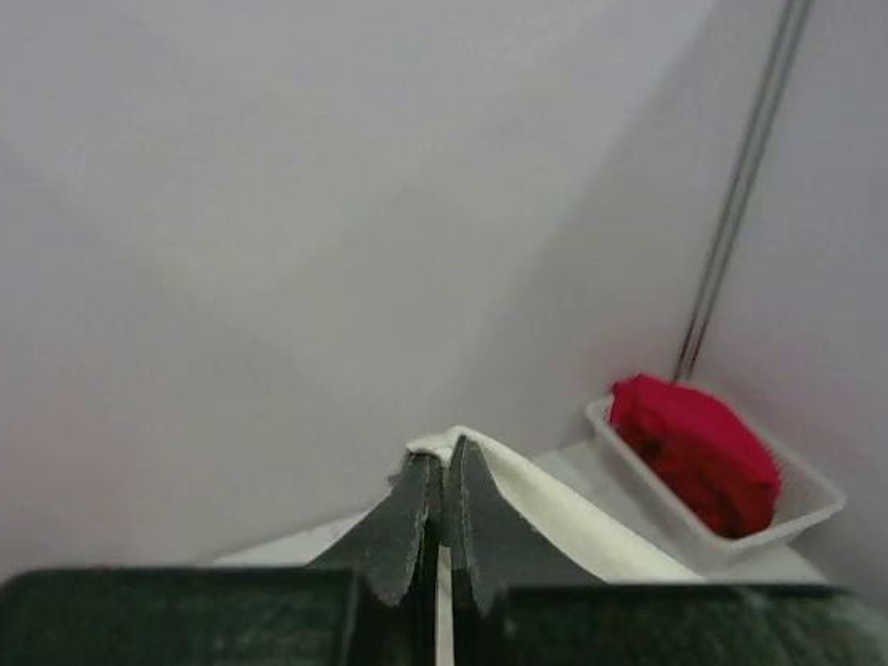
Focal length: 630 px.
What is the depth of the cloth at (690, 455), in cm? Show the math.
Real span ≈ 14.9 cm
Edges: (665, 481), (733, 413)
Apparent span = sqrt((733 - 665)^2 + (481 - 413)^2) = 96 px
Distance from the camera = focal length * real span / apparent span = 630 * 14.9 / 96 = 97.8 cm
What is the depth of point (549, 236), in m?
0.831
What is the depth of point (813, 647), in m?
0.031
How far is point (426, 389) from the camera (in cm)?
89.5
